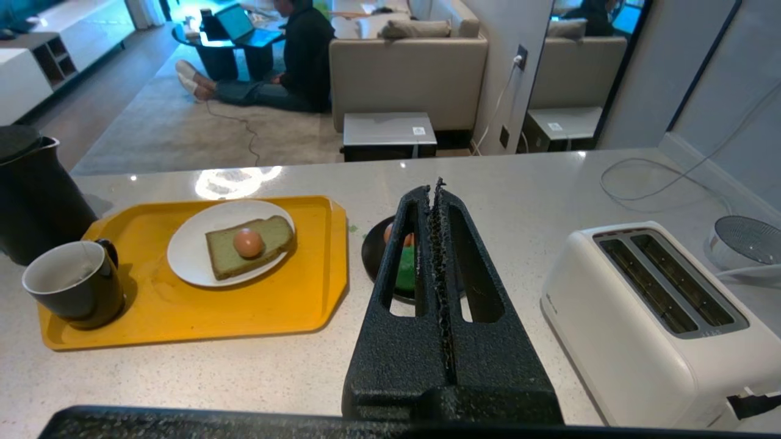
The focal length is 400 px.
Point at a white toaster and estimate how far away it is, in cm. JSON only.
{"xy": [653, 317], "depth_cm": 38.7}
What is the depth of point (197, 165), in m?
2.29
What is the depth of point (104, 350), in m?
0.53
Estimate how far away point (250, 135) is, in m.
2.57
